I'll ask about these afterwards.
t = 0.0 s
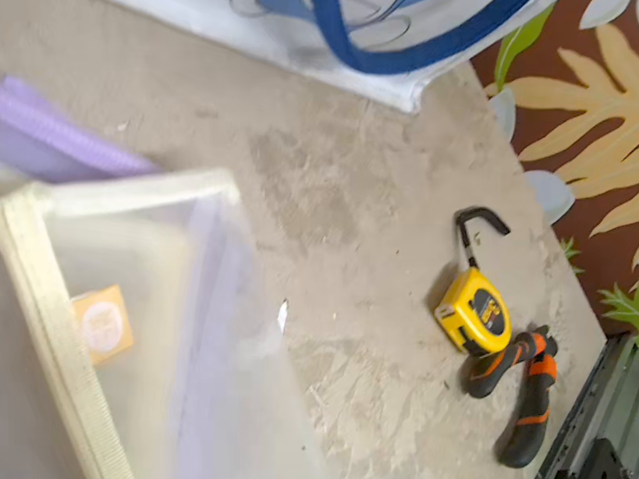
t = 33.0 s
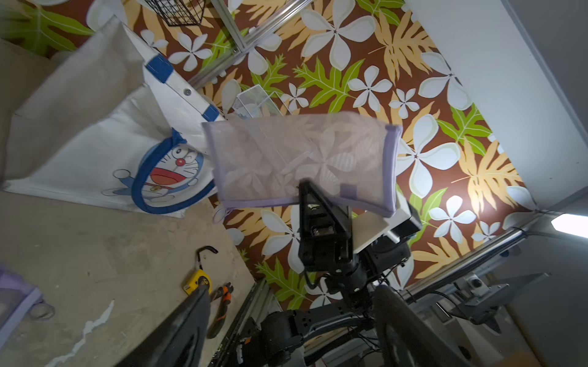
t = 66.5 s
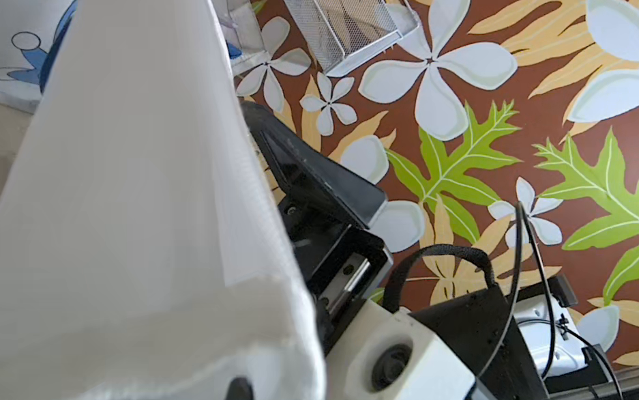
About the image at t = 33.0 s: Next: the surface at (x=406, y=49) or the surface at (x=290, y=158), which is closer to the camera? The surface at (x=290, y=158)
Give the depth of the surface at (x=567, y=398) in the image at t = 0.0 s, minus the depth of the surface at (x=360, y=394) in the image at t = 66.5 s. 30.6 cm
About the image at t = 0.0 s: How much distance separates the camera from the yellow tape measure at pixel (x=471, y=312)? 37.2 cm
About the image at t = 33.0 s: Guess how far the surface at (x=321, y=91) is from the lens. 74.6 cm
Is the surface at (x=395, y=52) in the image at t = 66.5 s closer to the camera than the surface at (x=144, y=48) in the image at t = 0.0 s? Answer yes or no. No
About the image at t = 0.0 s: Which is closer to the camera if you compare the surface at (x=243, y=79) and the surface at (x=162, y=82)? The surface at (x=162, y=82)
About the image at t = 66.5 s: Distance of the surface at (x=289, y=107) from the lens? 78.5 cm
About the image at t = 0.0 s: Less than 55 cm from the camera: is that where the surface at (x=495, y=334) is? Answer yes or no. Yes
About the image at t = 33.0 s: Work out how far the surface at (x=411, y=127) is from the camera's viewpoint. 70.5 cm
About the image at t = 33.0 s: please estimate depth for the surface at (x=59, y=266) 28.4 cm
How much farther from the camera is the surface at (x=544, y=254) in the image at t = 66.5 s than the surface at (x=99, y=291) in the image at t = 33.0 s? 44.3 cm
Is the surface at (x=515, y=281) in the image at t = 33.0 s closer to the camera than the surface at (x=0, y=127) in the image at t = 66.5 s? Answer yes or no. No
